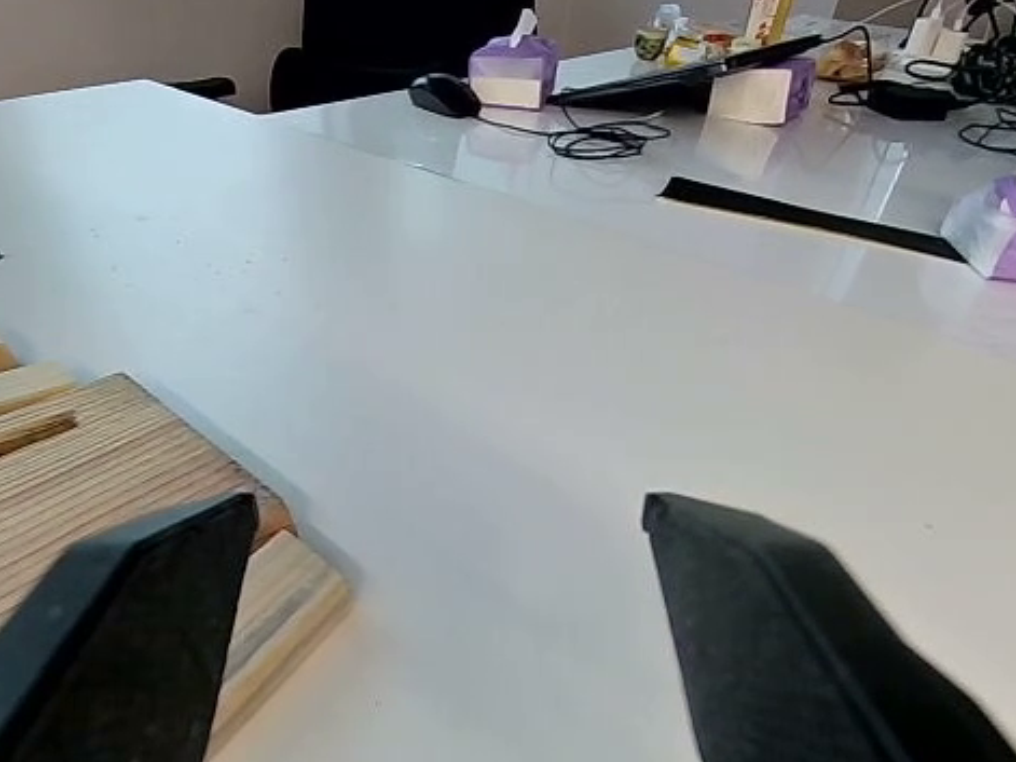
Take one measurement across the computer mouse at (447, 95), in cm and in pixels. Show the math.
Real span ~ 9.2 cm
Edge pixels: (411, 86), (480, 103)
Span in the image = sqrt((480 - 411)**2 + (103 - 86)**2) = 71 px
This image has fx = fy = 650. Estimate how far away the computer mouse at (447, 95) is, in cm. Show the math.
Distance from the camera = focal length * real span / span in the image = 650 * 9.2 / 71 = 84.2 cm
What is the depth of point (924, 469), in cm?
31.2
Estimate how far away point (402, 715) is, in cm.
20.7
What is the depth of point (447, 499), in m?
0.284
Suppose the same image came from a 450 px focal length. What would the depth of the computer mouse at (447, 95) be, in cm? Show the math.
Distance from the camera = focal length * real span / span in the image = 450 * 9.2 / 71 = 58.3 cm
